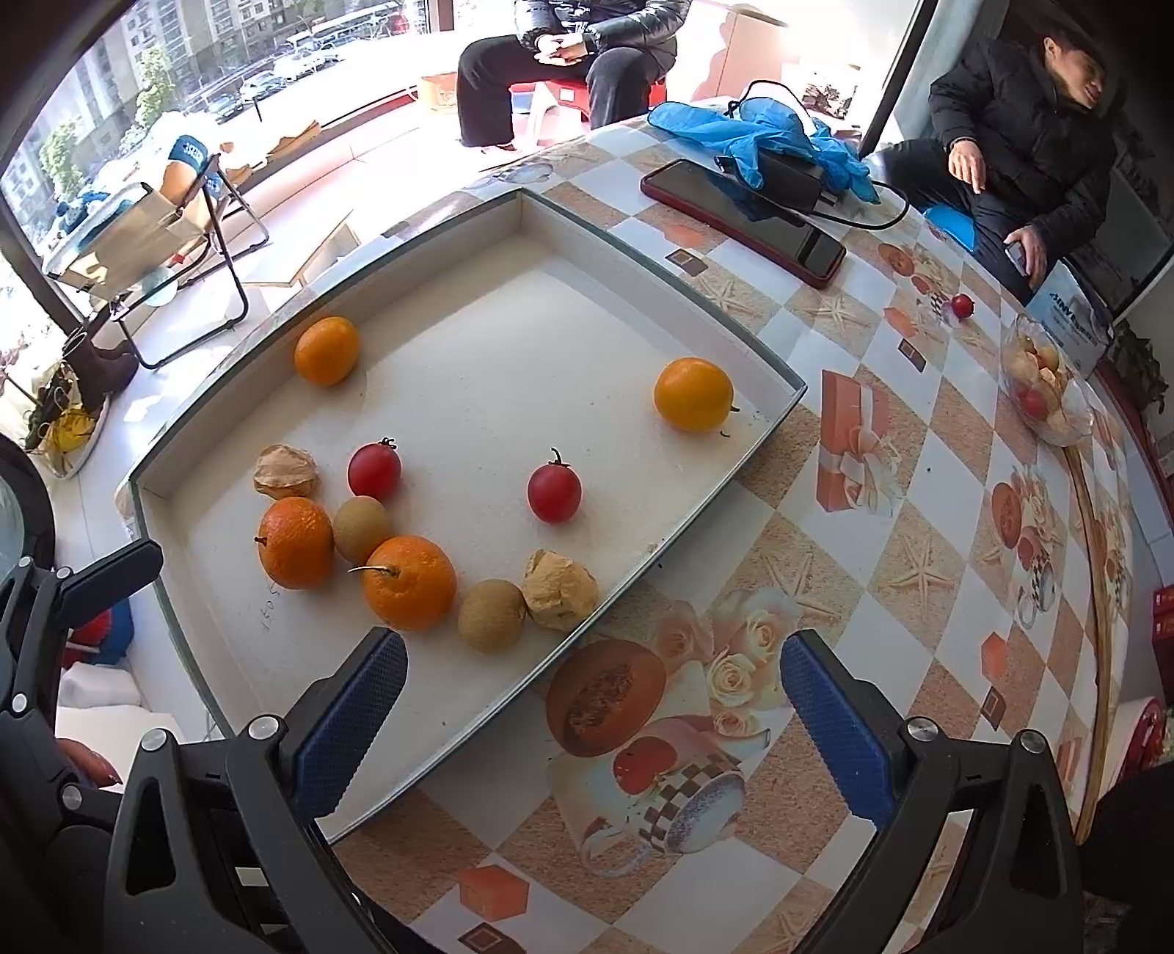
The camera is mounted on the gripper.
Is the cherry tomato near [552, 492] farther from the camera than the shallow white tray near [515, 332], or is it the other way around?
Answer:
shallow white tray
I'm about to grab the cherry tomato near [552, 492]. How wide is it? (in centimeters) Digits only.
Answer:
2.2
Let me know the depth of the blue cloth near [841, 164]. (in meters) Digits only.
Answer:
0.290
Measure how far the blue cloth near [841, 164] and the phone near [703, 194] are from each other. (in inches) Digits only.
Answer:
6.8
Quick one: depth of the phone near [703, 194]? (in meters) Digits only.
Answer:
0.282
